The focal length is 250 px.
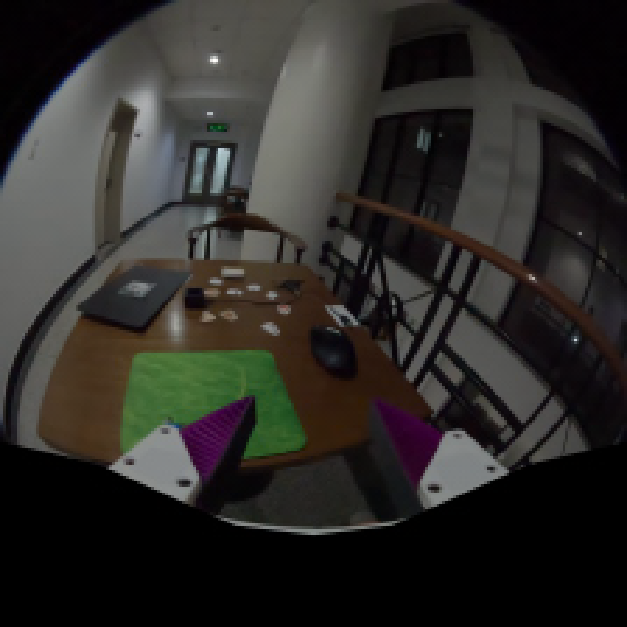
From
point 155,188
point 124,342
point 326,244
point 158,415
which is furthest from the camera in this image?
point 155,188

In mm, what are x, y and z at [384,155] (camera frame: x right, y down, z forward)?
(1659, -3679, 4690)

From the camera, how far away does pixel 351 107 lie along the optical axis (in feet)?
3.99

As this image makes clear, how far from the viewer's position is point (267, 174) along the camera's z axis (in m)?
1.51

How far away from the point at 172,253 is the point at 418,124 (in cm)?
523.7

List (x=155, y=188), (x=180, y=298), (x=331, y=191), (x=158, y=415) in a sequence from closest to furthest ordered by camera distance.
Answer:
(x=158, y=415)
(x=180, y=298)
(x=331, y=191)
(x=155, y=188)

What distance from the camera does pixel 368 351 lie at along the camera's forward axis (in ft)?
1.70

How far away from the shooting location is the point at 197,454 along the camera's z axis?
8.5 centimetres

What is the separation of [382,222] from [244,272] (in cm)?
78.1

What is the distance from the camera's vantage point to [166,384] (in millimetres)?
308

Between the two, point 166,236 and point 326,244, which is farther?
point 166,236

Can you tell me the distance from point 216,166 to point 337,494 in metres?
7.04

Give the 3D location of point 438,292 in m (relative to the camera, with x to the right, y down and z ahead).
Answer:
(0.478, -0.078, 0.858)

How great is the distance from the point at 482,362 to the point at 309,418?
9.403 feet

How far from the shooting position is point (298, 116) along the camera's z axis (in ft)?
4.04

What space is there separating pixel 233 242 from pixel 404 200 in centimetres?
351.6

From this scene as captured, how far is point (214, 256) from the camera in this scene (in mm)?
2982

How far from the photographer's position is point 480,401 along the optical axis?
1.93 metres

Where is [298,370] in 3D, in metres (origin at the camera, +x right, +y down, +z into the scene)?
(-0.027, 0.101, 0.418)

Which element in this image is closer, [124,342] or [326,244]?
[124,342]

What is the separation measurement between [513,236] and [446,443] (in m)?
3.58

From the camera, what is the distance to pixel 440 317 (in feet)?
9.28
